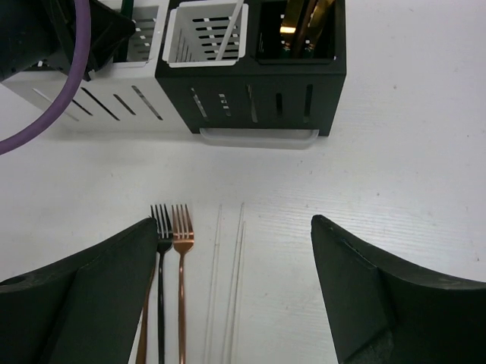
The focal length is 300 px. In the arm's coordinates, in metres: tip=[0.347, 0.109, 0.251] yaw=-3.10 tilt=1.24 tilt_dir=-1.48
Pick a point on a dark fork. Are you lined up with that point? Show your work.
Dark fork: pixel (164, 227)
Where the gripper would land if lowered straight down: (268, 266)
Error right in the image ≈ -0.129 m
Error up in the image ≈ 0.050 m
Image right, in the arm's axes = (cos(yaw), sin(yaw)) = (cos(-3.10), sin(-3.10)) = (-0.999, -0.042)
Image up, in the arm's axes = (-sin(yaw), cos(yaw)) = (0.042, -0.999)
Move = error right * image right + error up * image up = -0.129 * (-0.999, -0.042) + 0.050 * (0.042, -0.999) = (0.131, -0.045) m
Goal = tip + move = (0.347, 0.109) + (0.131, -0.045) = (0.478, 0.064) m
Distance to move = sqrt(0.131^2 + (-0.045)^2) = 0.139 m
Lined up (within 0.02 m)? 0.139 >= 0.02, so no
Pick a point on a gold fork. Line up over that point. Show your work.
Gold fork: pixel (181, 219)
Where the gripper would land if lowered straight down: (268, 266)
Error right in the image ≈ -0.108 m
Error up in the image ≈ 0.061 m
Image right, in the arm's axes = (cos(yaw), sin(yaw)) = (cos(-3.10), sin(-3.10)) = (-0.999, -0.042)
Image up, in the arm's axes = (-sin(yaw), cos(yaw)) = (0.042, -0.999)
Move = error right * image right + error up * image up = -0.108 * (-0.999, -0.042) + 0.061 * (0.042, -0.999) = (0.110, -0.056) m
Goal = tip + move = (0.347, 0.109) + (0.110, -0.056) = (0.457, 0.053) m
Distance to move = sqrt(0.110^2 + (-0.056)^2) = 0.123 m
Lined up before moving (within 0.02 m)? 0.123 >= 0.02, so no
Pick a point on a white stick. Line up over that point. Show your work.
White stick: pixel (225, 41)
Where the gripper would land if lowered straight down: (268, 266)
Error right in the image ≈ -0.030 m
Error up in the image ≈ 0.233 m
Image right, in the arm's axes = (cos(yaw), sin(yaw)) = (cos(-3.10), sin(-3.10)) = (-0.999, -0.042)
Image up, in the arm's axes = (-sin(yaw), cos(yaw)) = (0.042, -0.999)
Move = error right * image right + error up * image up = -0.030 * (-0.999, -0.042) + 0.233 * (0.042, -0.999) = (0.040, -0.232) m
Goal = tip + move = (0.347, 0.109) + (0.040, -0.232) = (0.387, -0.123) m
Distance to move = sqrt(0.040^2 + (-0.232)^2) = 0.235 m
Lined up before moving (within 0.02 m)? 0.235 >= 0.02, so no
